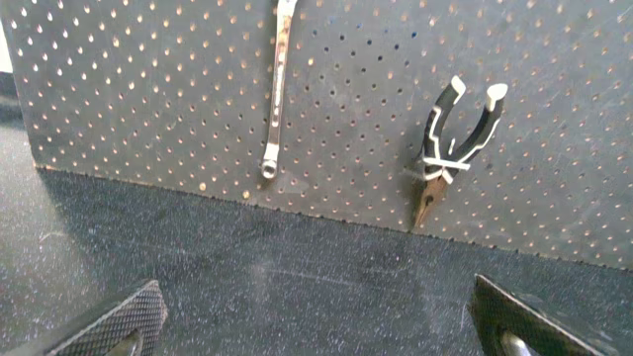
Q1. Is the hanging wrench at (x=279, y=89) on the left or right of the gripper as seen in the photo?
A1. Left

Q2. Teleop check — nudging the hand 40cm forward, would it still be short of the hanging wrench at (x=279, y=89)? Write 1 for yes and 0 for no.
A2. 0

